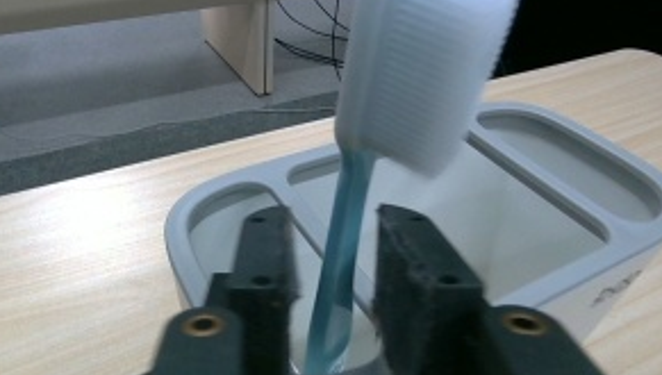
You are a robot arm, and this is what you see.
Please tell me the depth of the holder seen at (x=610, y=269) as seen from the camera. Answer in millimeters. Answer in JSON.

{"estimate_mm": 130}

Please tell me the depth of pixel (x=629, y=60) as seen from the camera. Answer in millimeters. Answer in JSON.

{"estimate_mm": 532}

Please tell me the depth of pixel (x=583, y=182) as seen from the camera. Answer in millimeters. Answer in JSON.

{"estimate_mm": 180}

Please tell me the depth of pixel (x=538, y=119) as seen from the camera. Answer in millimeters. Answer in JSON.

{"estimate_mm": 187}

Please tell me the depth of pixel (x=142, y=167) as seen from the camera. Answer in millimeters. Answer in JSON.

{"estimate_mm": 324}

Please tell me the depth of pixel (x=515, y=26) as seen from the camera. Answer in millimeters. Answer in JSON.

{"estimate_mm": 1348}

